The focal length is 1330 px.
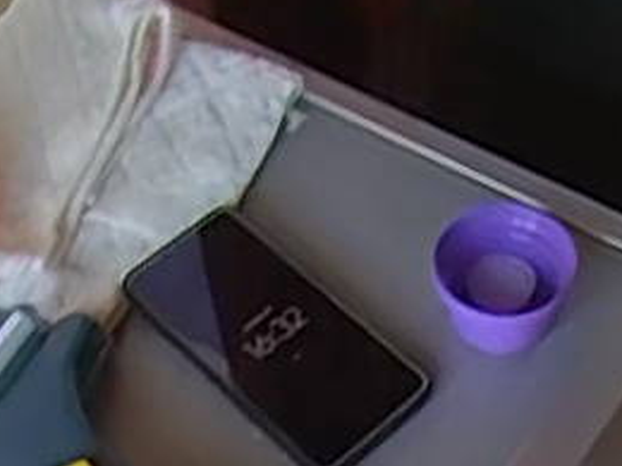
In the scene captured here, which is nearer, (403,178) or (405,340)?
(405,340)

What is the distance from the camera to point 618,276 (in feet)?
2.307

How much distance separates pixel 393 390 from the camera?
66.4 cm

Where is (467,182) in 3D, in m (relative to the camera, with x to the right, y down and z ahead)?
(0.090, -0.029, 0.762)

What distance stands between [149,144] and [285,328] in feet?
0.483

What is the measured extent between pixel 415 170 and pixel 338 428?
0.184 meters

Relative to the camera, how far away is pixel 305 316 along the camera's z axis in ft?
2.275

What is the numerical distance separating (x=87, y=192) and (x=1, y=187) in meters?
0.049

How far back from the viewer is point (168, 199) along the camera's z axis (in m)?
0.741

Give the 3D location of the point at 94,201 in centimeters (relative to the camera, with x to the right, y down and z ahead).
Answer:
(-11.9, -1.7, 73.3)

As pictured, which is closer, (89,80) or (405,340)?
(405,340)

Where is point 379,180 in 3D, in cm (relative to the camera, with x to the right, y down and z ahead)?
(4.0, -3.1, 78.8)

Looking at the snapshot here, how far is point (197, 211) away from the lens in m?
0.740

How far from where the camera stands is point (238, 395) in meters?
0.662

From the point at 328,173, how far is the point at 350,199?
20 millimetres

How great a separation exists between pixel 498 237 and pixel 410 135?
11.8 centimetres

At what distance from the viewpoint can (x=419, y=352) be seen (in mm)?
685

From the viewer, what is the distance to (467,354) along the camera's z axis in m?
0.695

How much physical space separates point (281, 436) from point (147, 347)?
0.092 m

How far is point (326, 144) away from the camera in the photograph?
0.793 meters
